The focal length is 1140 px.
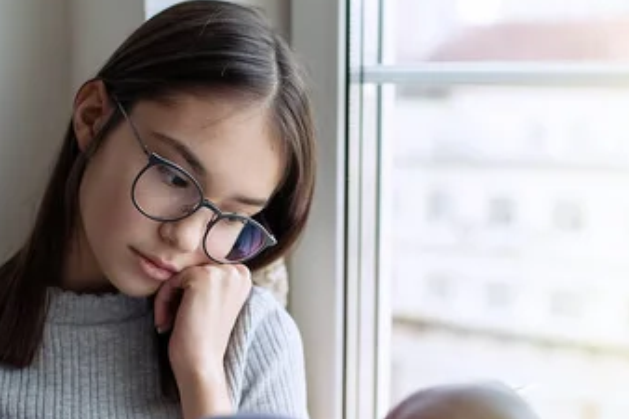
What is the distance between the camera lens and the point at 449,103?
113 cm

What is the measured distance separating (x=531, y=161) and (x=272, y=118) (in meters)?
0.26

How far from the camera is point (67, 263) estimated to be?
1061mm

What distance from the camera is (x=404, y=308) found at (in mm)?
1208

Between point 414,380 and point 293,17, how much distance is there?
0.41 m

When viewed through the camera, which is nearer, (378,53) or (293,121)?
(293,121)

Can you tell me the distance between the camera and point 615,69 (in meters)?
1.01

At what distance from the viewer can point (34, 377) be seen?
3.28 feet

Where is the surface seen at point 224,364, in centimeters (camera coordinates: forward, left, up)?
(103, 8, -14)

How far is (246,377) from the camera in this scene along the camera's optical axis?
1.04 metres

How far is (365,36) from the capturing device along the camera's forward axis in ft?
3.94

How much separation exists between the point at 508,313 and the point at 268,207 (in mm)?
266

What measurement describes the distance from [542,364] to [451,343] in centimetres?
11

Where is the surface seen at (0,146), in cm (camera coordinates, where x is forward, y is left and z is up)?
(119, 33, 7)

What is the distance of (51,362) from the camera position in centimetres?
101

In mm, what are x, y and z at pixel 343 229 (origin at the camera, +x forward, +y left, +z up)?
(1199, -30, -22)

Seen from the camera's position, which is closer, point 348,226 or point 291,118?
point 291,118

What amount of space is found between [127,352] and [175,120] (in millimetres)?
231

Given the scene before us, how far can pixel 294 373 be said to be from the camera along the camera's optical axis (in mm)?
1069

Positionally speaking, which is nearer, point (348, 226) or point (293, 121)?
point (293, 121)

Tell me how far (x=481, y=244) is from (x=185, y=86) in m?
0.35
